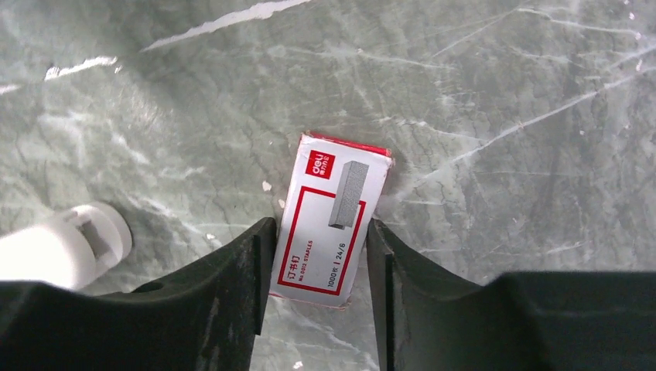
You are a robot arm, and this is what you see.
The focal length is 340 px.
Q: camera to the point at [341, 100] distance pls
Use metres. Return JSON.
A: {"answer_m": 0.14}
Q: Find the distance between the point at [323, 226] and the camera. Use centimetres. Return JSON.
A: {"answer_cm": 14}
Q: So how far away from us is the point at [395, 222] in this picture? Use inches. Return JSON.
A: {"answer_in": 6}
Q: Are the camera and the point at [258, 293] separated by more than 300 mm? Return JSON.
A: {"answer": false}
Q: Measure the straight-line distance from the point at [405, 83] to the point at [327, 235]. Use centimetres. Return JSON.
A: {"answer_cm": 7}
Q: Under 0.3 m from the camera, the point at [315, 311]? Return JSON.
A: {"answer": true}
